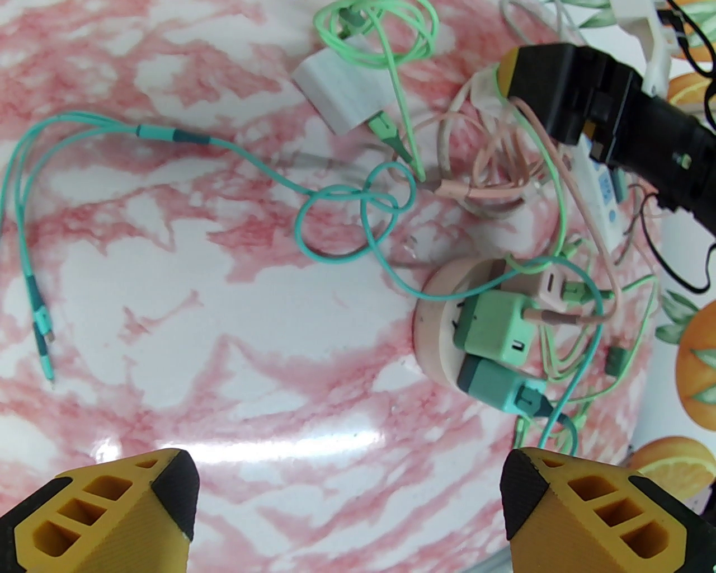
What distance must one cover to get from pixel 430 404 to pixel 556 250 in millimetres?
193

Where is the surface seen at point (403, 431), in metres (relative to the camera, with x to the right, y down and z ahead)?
(0.041, 0.105, 0.262)

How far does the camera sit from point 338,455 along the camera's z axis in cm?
24.0

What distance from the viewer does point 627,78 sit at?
12.2cm

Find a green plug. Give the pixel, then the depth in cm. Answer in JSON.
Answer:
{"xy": [495, 330], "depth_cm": 20.6}

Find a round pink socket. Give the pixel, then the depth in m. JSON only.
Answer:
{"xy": [430, 330], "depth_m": 0.239}

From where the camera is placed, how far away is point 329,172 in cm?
22.2

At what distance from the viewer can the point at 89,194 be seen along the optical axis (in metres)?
0.16

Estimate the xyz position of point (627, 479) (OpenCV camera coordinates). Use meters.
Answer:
(0.066, 0.045, 0.059)

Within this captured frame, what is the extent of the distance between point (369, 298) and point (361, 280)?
1.3 cm

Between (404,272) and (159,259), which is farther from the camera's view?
(404,272)

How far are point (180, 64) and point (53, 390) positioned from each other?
0.20 meters

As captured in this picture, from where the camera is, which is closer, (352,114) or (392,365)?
(352,114)

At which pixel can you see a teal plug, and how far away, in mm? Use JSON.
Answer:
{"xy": [493, 383], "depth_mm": 214}

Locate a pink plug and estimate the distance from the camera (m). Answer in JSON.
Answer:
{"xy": [551, 285], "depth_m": 0.210}

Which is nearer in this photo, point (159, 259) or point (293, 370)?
point (159, 259)

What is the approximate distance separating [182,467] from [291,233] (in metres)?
0.15

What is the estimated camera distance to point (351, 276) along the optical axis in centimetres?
23.4

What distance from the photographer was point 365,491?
0.25 meters

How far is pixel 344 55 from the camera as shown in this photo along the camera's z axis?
18.3cm

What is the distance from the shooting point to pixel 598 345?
39.7cm
